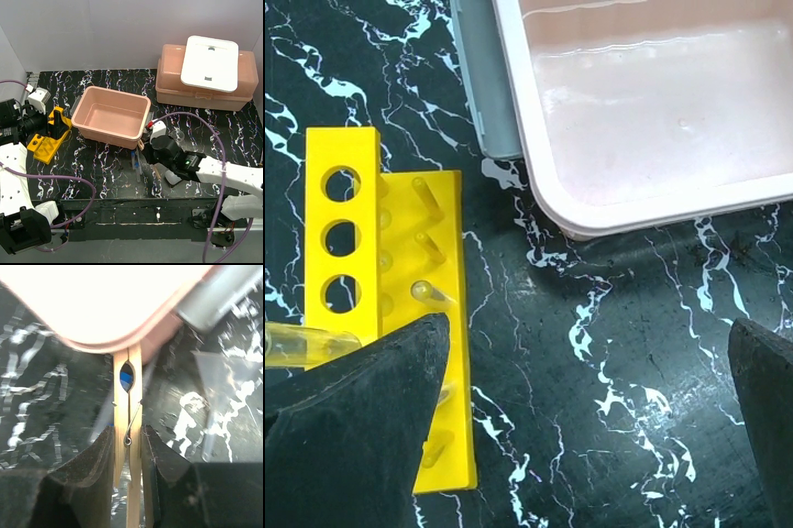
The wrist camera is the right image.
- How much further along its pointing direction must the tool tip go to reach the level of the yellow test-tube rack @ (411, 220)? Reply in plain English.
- 16.8 cm along the approach axis.
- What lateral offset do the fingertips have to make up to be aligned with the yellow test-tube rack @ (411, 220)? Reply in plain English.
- Looks like 13.1 cm to the left.
